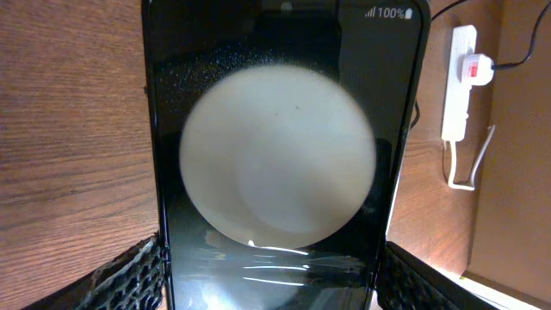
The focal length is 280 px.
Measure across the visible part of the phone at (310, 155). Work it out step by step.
Real span ≈ 7.2 cm
Endpoints: (154, 155), (402, 155)
Span in the image = 402 - 154 = 248 px
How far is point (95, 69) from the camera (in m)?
0.15
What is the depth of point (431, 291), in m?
0.07
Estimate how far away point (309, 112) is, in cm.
7.7
